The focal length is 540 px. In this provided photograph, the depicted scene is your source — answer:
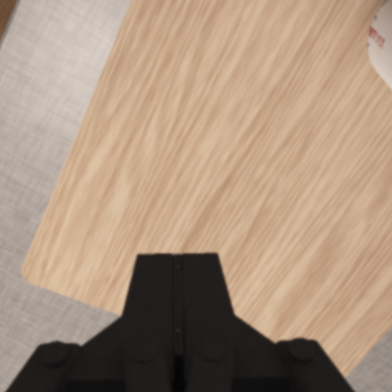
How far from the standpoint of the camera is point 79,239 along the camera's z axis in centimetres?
33.6

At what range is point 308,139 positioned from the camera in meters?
0.297

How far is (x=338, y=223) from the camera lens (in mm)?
327

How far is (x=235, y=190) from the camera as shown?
315mm

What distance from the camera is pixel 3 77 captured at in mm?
280

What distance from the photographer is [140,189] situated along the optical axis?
0.316 meters

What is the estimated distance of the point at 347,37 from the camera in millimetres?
266

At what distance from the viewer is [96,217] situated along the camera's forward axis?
0.327 m

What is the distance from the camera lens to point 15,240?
1.110ft
